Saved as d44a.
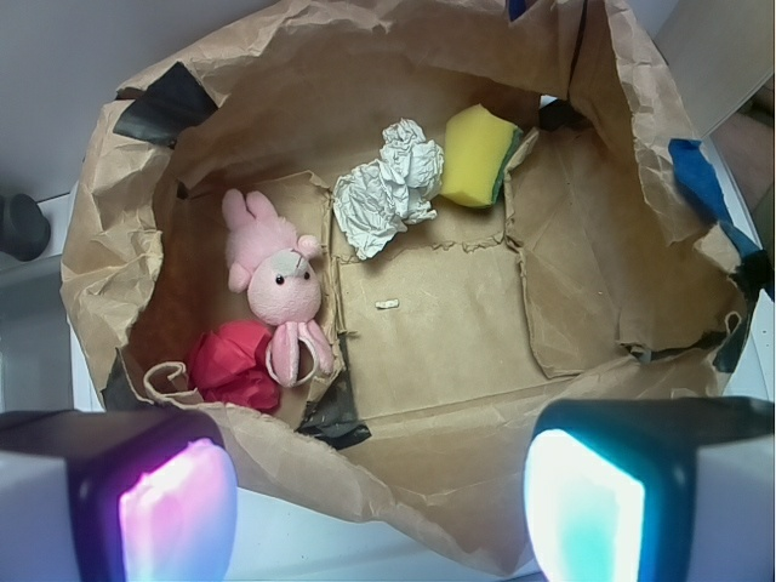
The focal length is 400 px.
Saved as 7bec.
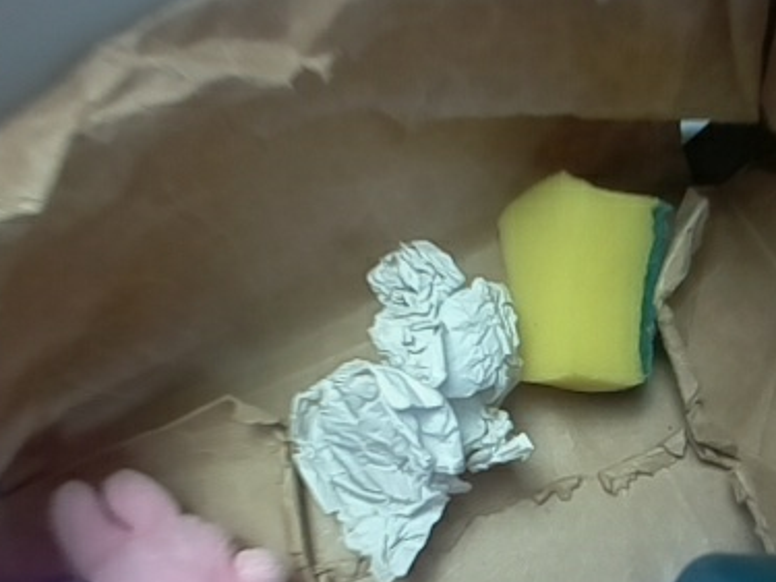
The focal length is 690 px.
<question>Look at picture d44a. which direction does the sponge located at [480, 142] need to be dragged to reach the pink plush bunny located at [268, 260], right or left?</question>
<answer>Left.</answer>
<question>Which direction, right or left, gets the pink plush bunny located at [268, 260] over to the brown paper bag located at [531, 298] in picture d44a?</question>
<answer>Right.</answer>
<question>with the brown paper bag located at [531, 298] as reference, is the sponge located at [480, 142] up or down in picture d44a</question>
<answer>Up.</answer>
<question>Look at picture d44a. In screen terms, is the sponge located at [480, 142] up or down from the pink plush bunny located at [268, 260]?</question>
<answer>Up.</answer>
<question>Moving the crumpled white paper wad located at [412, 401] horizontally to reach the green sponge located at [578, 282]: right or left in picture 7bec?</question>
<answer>Right.</answer>
